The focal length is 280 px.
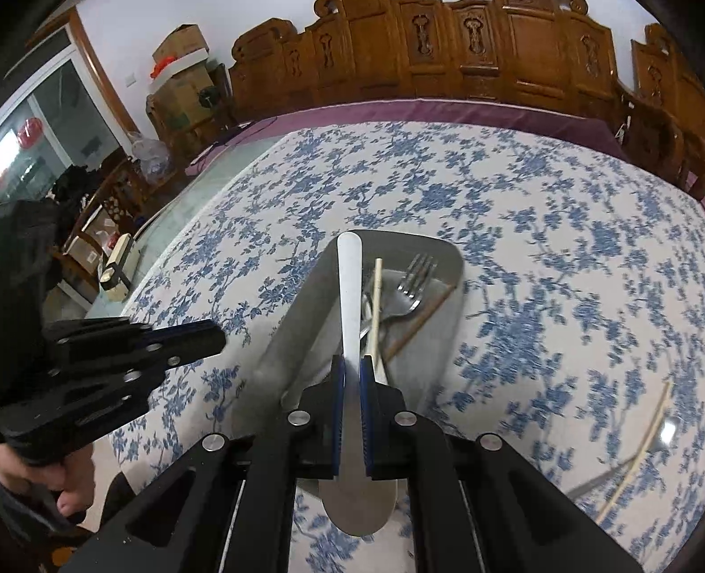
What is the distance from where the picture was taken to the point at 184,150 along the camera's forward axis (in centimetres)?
134.0

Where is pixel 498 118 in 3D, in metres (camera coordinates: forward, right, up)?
(0.684, 0.474, 0.553)

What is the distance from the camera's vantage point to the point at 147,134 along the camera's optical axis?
1374 mm

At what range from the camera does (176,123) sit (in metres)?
1.301

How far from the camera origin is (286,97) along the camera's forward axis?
4.190 ft

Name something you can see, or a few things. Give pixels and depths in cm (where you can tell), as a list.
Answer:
- white spoon [350,282]: 14.9 cm
- metal tray [304,309]: 23.3 cm
- chopstick [376,309]: 21.7 cm
- fork [416,282]: 23.3 cm
- metal spoon [621,469]

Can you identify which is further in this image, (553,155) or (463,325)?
(553,155)

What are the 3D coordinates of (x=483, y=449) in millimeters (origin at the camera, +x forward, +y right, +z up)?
(60, 36, -45)

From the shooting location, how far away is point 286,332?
0.217 metres

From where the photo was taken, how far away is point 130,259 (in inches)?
19.41

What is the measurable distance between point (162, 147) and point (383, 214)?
1787 millimetres

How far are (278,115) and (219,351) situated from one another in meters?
1.667

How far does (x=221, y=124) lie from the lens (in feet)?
4.711

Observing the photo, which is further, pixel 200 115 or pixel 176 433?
pixel 200 115

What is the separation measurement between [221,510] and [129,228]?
132.2 centimetres

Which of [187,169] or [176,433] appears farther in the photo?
[187,169]

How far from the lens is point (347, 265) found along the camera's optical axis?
15.4 centimetres

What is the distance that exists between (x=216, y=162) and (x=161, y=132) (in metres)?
1.299
